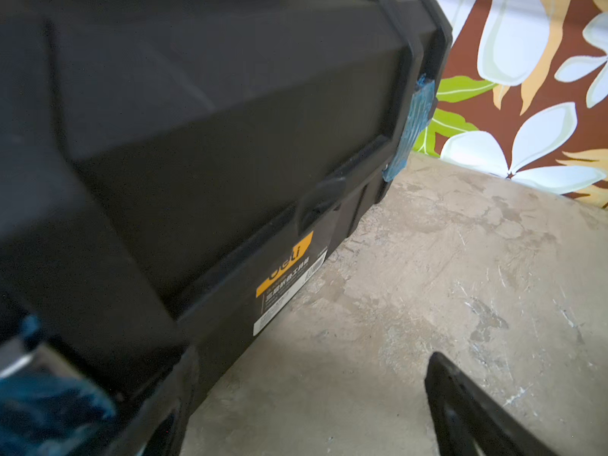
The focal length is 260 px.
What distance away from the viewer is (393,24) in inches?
5.49

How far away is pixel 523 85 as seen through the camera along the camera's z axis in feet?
1.110

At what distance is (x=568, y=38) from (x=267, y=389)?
48.7cm

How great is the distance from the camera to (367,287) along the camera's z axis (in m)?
0.232

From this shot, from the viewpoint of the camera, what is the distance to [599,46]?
29.1 centimetres

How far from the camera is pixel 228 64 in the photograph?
0.254 feet

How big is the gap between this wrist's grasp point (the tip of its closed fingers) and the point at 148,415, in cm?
5.2

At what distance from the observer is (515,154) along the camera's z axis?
394 millimetres

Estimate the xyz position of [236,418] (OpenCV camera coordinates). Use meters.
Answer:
(-0.042, 0.111, 0.163)

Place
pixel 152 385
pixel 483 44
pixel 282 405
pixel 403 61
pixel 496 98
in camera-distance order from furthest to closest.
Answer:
pixel 496 98 → pixel 483 44 → pixel 282 405 → pixel 403 61 → pixel 152 385

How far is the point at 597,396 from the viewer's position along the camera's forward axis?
0.189 m

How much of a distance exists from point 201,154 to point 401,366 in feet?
0.639

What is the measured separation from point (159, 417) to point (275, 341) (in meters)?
0.123

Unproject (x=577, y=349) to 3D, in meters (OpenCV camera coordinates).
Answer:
(0.235, 0.098, 0.212)

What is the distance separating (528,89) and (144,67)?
469 millimetres

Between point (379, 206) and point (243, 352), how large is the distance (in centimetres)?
21.2

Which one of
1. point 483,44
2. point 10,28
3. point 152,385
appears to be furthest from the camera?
point 483,44

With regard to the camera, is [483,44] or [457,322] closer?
[457,322]

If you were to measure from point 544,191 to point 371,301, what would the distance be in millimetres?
351

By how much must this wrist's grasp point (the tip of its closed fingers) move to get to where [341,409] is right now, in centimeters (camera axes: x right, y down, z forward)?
(2.2, 6.4, 7.5)

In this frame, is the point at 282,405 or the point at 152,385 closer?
the point at 152,385

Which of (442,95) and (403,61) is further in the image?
(442,95)

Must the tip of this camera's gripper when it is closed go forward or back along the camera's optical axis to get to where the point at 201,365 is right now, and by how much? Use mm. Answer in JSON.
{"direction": "forward", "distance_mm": 39}

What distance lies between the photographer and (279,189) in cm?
11.7

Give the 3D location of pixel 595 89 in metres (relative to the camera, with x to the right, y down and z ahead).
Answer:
(0.380, -0.168, 0.315)

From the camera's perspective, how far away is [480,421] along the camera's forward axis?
0.065 m

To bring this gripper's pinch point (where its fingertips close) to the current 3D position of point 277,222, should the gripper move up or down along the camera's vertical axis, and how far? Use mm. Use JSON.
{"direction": "up", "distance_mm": 51}
